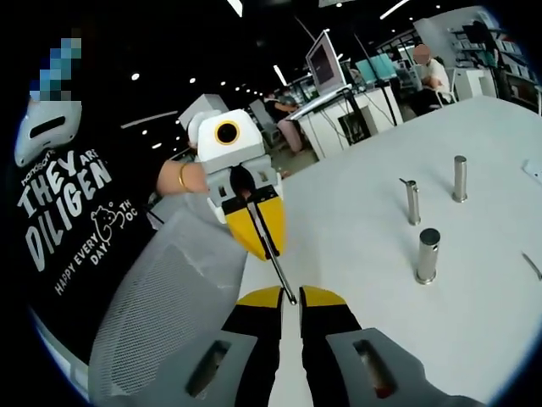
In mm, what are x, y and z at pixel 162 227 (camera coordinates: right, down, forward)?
(-220, 37, 277)

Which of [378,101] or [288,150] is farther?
[288,150]

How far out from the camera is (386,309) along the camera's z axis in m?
0.136

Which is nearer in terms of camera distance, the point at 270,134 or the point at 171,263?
the point at 171,263

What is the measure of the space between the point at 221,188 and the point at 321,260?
0.161 m

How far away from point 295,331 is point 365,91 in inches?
93.46

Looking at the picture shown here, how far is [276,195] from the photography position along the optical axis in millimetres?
162

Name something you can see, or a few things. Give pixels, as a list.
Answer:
- cotter pin (269, 248)

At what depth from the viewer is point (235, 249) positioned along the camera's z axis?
1.164 ft

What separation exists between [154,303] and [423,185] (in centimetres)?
45.5

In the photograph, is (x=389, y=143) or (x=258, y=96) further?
(x=258, y=96)

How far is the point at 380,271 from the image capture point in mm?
174

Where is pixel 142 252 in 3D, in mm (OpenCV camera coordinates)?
(-232, 75, 228)

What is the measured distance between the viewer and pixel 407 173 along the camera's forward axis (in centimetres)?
27.4

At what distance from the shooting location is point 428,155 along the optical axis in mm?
270

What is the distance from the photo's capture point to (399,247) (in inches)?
7.21

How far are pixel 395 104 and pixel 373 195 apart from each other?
197.9cm

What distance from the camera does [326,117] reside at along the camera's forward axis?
1.636m
